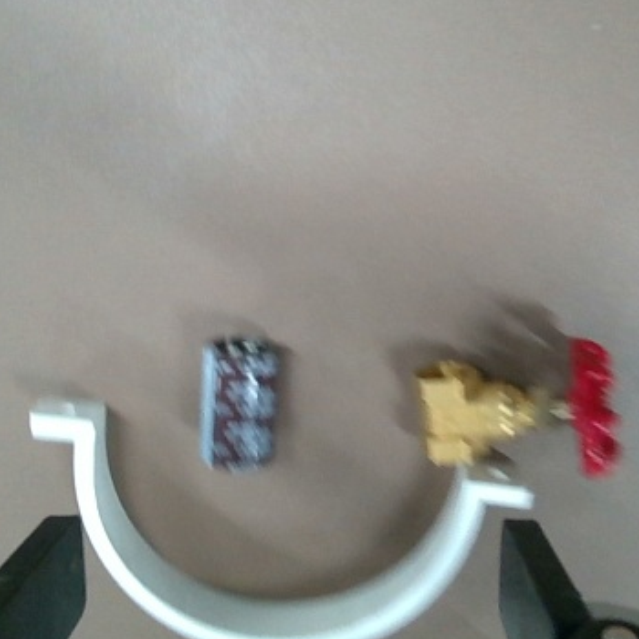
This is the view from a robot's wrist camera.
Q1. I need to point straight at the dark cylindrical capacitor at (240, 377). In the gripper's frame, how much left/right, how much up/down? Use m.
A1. It's 0.026 m left and 0.020 m up.

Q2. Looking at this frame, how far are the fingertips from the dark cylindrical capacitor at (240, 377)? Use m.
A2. It measures 0.108 m.

